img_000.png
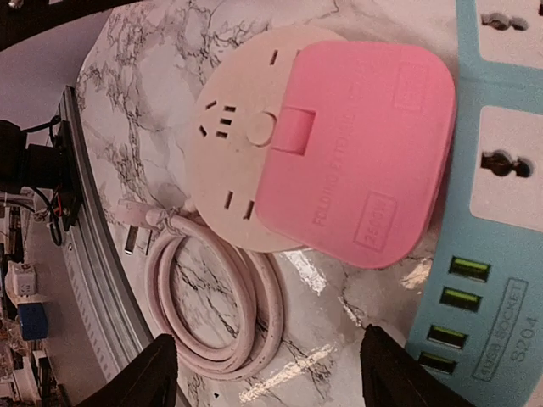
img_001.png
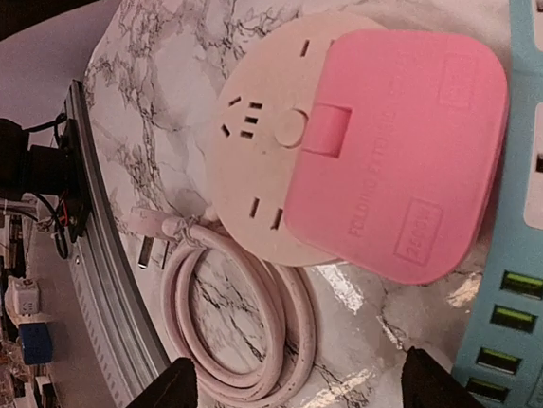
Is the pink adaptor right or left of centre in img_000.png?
right
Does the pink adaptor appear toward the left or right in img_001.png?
right
